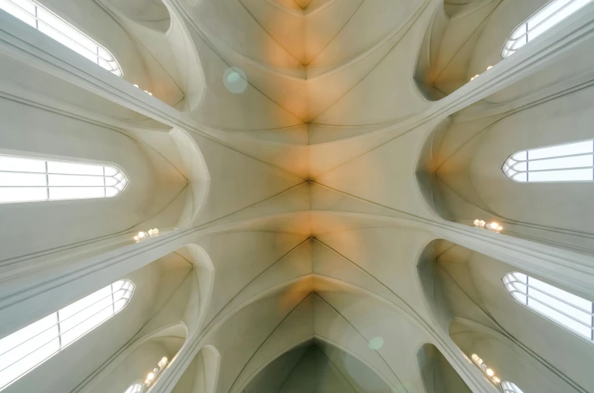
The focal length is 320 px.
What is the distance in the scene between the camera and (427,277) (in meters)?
9.23

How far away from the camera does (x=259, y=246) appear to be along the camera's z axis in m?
11.0

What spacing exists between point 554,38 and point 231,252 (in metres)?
8.82

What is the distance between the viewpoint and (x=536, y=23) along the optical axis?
674 centimetres

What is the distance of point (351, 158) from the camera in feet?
34.7

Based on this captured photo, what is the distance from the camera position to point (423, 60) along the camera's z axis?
8.38 m

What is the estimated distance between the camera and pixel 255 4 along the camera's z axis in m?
9.66

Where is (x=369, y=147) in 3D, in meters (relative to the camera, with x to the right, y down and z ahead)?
(2.25, -1.51, 10.02)

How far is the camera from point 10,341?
19.0ft

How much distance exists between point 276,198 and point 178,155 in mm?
3577

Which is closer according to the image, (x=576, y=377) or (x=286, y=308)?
(x=576, y=377)

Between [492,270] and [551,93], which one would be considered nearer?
[551,93]

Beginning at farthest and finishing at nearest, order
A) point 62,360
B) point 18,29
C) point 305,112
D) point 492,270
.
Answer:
point 305,112 > point 492,270 > point 62,360 > point 18,29

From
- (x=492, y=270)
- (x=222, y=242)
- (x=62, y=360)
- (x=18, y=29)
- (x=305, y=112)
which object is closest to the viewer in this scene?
(x=18, y=29)

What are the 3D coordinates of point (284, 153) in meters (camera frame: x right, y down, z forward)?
(-0.43, -1.44, 10.72)

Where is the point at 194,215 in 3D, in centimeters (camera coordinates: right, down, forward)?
(-277, 50, 869)

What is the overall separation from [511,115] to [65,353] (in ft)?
35.8

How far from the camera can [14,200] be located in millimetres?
5793

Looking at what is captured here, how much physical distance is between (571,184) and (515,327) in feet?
11.9

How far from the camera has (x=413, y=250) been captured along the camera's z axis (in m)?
9.21

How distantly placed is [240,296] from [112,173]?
5.08 m

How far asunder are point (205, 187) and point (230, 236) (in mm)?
1774

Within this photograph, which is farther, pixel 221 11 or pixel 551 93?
pixel 221 11
